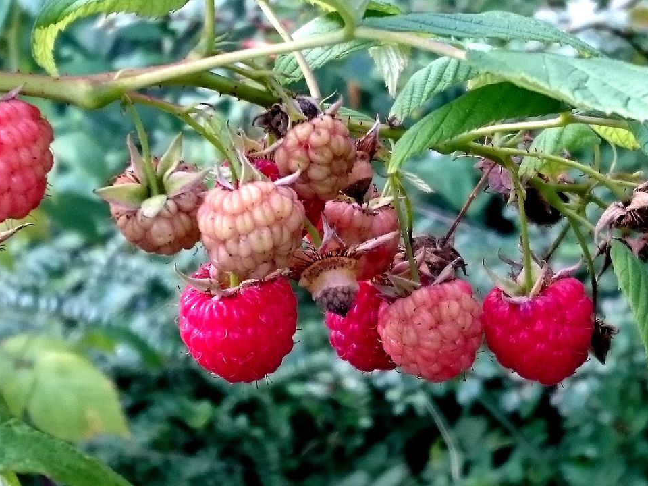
Question: Estimate how far from the lens the green stem @ [557, 159] is. Answer in mm. Tell me briefly.
Answer: About 209 mm.

Question: Less than 400 mm between the lens and the green leaf @ [480, 28]? Return a boolean.
Answer: True

Question: depth of the point at [252, 254]
Answer in mm. Tell me briefly.
Answer: About 184 mm from the camera.

Question: Calculate the distance from the point at [393, 332] to the green leaf @ [480, 28]. Answer in mm. Tell me briefly.
Answer: 51 mm

Question: Find the distance between the point at [594, 96] and the camera. Answer in mm. Answer in a sentence.
Answer: It's about 168 mm away.

